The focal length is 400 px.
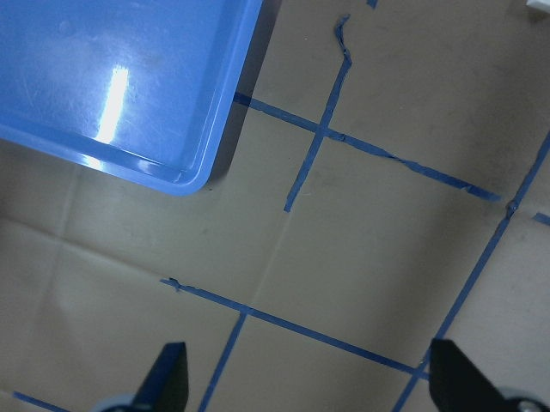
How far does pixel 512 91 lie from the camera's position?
1.401 feet

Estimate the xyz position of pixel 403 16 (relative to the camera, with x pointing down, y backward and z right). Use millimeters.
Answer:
(-196, -413, 131)

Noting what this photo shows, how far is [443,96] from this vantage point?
0.43 meters

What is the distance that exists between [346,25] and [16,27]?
1.165ft

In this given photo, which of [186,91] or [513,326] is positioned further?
[513,326]

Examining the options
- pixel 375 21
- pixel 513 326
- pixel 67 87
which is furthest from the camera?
pixel 513 326

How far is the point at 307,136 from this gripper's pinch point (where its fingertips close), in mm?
318

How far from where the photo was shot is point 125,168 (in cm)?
43.3

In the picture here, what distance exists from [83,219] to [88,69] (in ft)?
0.57

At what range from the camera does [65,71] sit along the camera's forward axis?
1.439ft

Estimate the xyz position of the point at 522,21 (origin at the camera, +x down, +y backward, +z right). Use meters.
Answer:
(-0.191, -0.410, 0.254)

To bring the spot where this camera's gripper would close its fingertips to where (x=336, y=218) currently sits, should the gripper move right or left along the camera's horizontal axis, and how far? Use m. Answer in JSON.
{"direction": "right", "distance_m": 0.058}

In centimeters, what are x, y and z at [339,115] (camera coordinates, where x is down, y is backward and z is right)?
(-10.0, -44.0, 6.9)

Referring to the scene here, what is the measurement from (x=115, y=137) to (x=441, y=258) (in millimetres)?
405

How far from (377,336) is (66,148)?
427 millimetres

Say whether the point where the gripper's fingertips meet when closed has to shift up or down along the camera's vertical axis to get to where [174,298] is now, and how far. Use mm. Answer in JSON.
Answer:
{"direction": "down", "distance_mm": 58}

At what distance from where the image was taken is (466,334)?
498 millimetres

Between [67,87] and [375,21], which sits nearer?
[375,21]

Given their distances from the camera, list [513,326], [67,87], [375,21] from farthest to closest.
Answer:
[513,326] > [67,87] > [375,21]

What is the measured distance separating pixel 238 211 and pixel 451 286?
0.894 feet

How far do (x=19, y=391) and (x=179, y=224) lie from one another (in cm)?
33.9

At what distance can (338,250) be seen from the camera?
478 mm

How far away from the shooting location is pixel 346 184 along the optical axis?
458 millimetres

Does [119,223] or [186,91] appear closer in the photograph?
[186,91]

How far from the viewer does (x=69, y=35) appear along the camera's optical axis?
42.9cm

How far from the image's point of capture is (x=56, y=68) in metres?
0.44

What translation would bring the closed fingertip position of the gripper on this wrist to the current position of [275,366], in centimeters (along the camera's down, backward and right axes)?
(15.0, -35.9, -1.4)
